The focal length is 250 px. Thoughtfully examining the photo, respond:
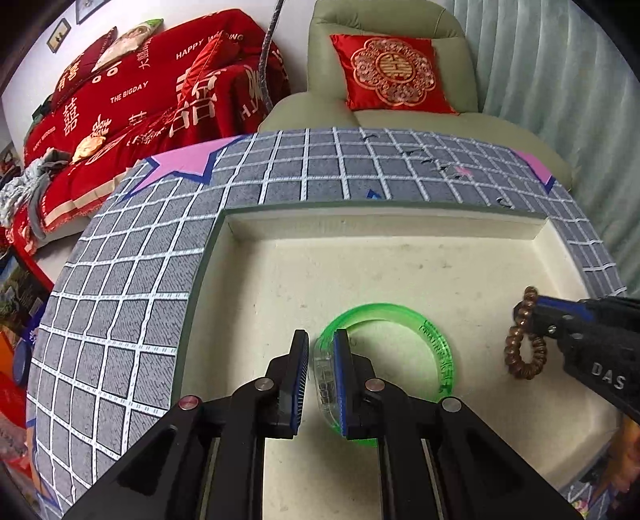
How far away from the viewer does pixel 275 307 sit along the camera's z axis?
0.496ft

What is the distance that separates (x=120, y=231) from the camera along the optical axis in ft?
0.69

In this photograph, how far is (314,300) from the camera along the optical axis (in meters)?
0.15

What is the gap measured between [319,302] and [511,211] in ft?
0.59

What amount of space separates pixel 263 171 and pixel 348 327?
19.5 cm

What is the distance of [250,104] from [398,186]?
2.022 feet

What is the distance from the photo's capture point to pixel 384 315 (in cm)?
13.9

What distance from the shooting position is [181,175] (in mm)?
264

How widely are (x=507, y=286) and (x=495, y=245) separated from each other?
4.2 cm

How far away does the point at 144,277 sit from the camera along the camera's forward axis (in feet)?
0.56

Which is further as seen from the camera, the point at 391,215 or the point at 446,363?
the point at 391,215

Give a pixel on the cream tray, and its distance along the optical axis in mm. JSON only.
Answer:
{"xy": [383, 228], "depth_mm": 176}

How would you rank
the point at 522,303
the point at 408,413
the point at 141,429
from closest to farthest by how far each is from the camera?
the point at 408,413
the point at 141,429
the point at 522,303

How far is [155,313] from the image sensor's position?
15.2 centimetres

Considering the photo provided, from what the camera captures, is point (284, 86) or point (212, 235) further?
point (284, 86)

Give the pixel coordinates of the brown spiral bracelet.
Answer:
[524, 340]

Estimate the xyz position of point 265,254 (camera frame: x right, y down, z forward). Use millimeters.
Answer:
(-42, -14, 176)

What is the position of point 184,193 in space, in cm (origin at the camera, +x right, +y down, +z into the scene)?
(-15.7, -9.0, 23.7)

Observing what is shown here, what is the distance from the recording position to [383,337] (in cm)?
13.7

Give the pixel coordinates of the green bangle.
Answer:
(400,348)
